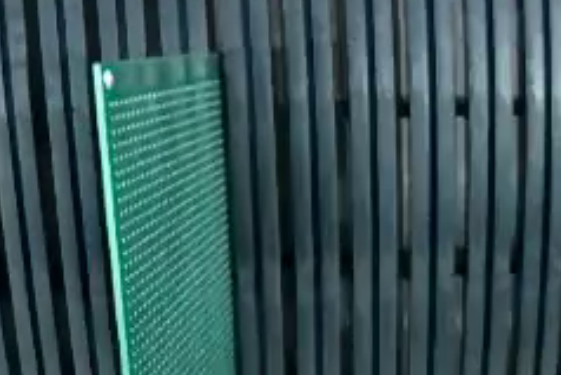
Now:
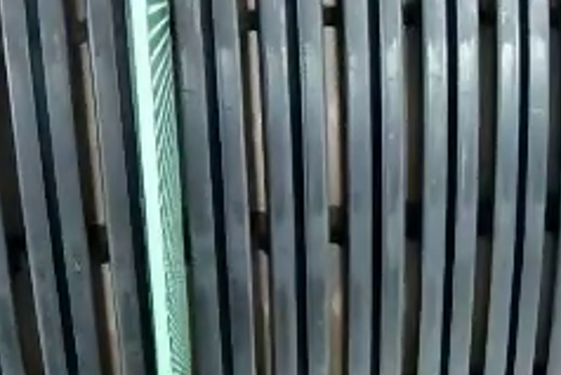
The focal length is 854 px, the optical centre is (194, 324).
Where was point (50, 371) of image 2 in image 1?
hidden
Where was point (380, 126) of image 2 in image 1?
[378, 192]
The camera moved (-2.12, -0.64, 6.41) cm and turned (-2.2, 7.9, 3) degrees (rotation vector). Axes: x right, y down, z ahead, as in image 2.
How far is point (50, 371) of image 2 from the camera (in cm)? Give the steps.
In image 1: hidden, so can't triangulate
Depth ≈ 17.9 cm
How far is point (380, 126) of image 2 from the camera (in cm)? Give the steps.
In image 1: (378, 192)
Lens distortion: too large to triangulate
Depth ≈ 16.6 cm
